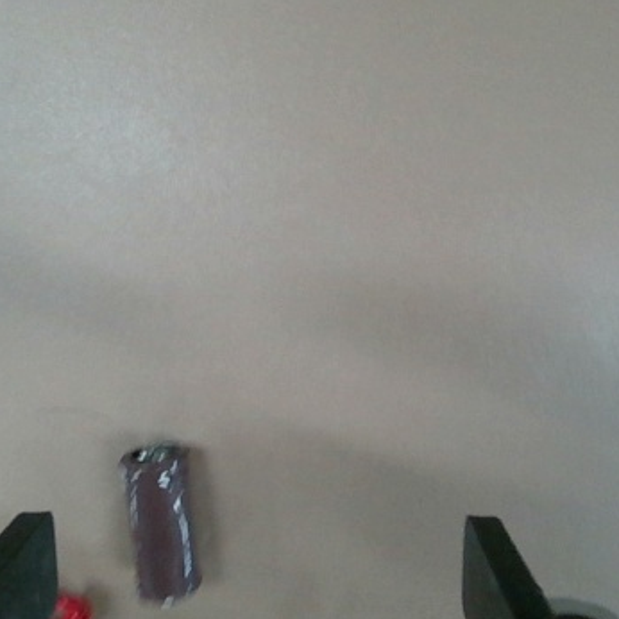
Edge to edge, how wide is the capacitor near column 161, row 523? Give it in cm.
2.6cm.
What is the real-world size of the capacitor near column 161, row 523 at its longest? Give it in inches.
2.6in.
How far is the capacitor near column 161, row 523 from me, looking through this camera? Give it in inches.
11.6in.
